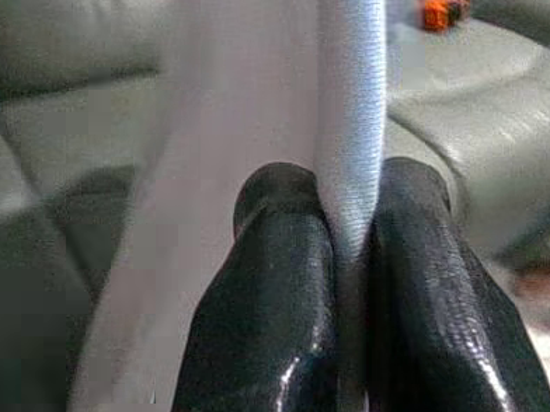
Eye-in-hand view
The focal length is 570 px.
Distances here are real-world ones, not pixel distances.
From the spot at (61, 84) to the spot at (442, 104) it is 0.641 meters.
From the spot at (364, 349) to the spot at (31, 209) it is 0.700 meters.
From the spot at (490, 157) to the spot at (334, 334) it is 0.882 meters.
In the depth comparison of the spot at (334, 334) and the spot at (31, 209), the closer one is the spot at (334, 334).
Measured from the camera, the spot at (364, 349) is 0.074 meters away.
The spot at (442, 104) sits 0.979 meters from the camera.
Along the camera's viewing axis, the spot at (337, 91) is 0.073 meters out.
